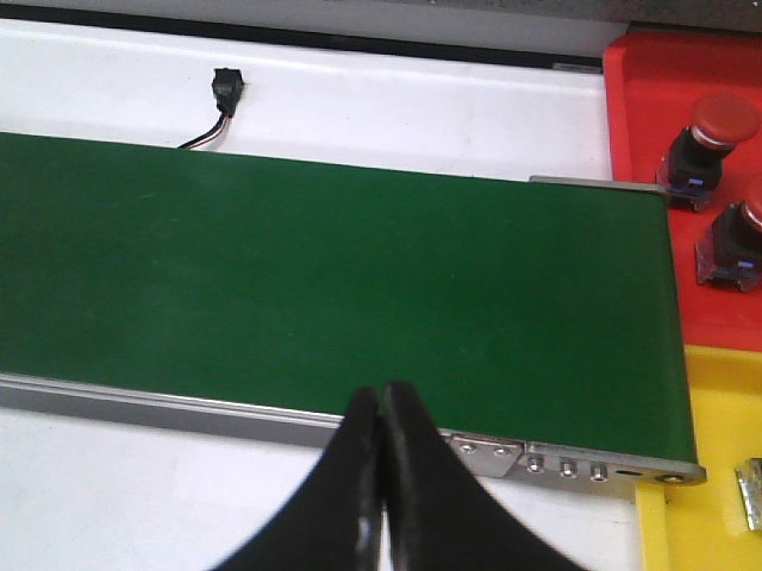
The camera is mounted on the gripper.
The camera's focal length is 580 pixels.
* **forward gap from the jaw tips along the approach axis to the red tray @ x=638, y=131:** 34.6 centimetres.
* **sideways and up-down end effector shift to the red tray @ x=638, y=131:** 19.4 centimetres to the right and 1.6 centimetres up.
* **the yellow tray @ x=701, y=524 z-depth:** 30.7 centimetres.
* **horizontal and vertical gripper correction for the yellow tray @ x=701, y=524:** 16.7 centimetres to the right and 16.0 centimetres down.
